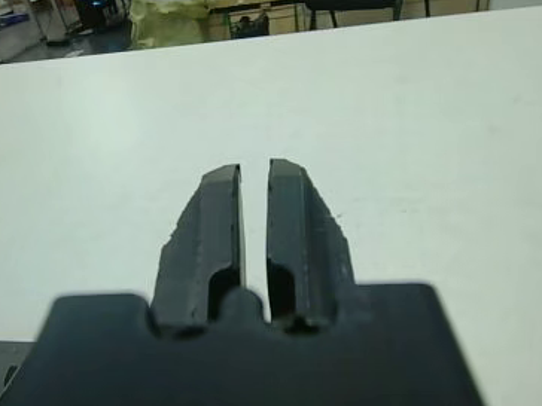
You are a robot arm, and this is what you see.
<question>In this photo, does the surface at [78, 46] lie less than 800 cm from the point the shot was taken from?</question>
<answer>Yes</answer>
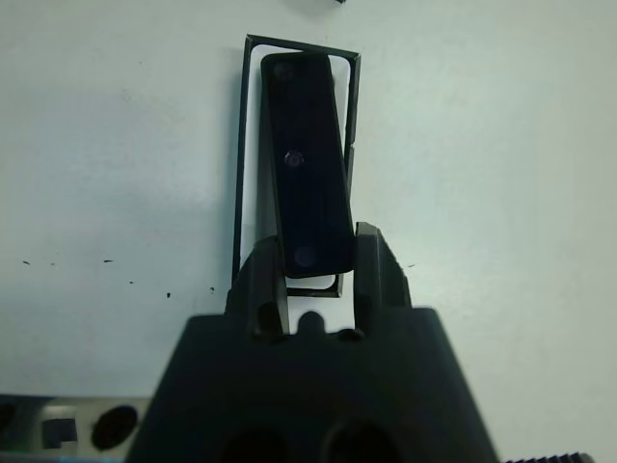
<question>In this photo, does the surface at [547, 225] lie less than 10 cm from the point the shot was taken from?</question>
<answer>No</answer>
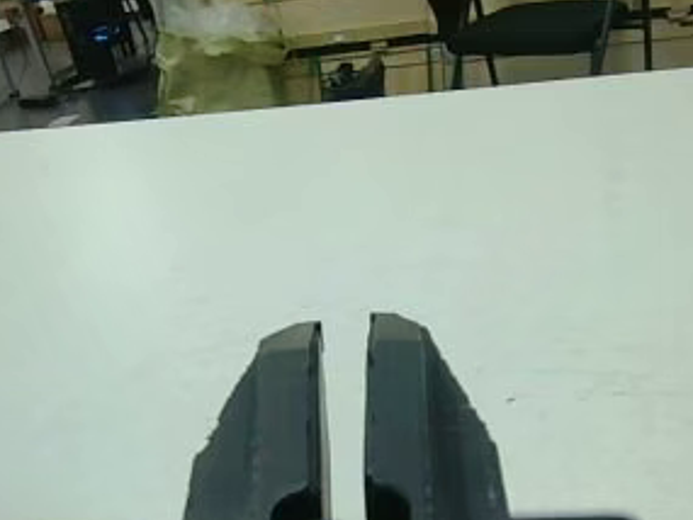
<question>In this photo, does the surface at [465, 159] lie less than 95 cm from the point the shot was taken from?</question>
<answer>Yes</answer>
